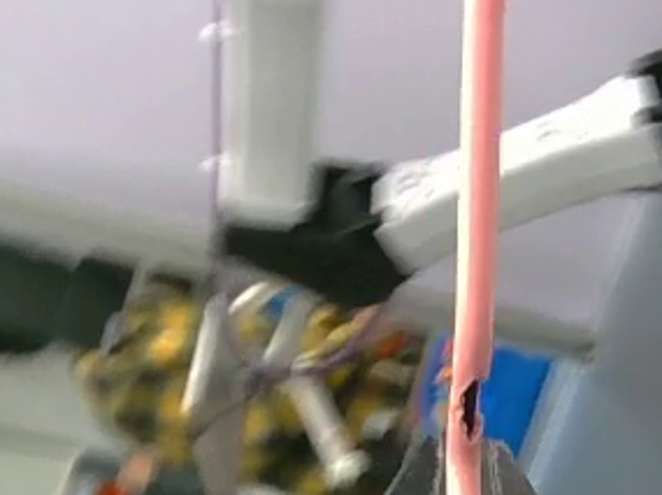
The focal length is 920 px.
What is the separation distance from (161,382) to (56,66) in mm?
836

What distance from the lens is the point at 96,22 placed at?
810mm

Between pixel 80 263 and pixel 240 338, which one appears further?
pixel 240 338

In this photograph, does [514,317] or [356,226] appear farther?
[514,317]

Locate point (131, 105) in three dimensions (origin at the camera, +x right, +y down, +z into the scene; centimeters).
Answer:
(-16.7, -11.9, 83.5)

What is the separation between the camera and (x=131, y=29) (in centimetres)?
81.3

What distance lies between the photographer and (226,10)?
0.533 m

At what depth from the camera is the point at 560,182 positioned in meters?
0.591

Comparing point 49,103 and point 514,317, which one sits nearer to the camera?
point 49,103

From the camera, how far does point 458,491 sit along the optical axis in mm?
110

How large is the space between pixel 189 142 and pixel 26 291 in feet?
1.403

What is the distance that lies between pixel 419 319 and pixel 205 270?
206 millimetres

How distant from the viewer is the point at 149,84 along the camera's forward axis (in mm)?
830

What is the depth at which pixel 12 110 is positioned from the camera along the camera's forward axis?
2.731 ft

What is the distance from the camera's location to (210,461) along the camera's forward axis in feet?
3.632

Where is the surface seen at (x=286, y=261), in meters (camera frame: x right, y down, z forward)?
(-0.029, 0.011, 0.646)

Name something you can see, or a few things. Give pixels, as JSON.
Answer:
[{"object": "thin pink wire hanger", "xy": [475, 191]}]

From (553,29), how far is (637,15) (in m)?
0.081
